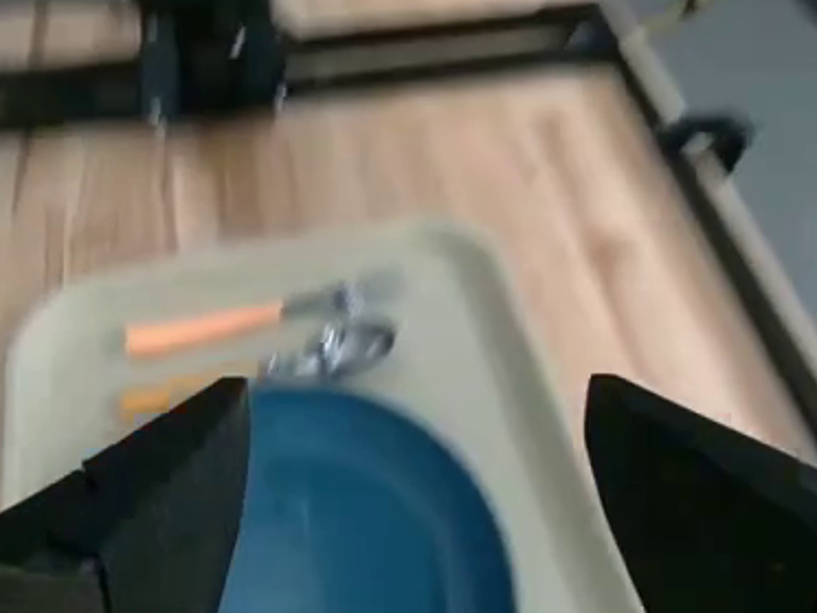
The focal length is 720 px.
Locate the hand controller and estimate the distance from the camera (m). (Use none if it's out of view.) none
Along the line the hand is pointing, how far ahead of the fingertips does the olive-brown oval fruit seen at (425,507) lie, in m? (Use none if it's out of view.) none
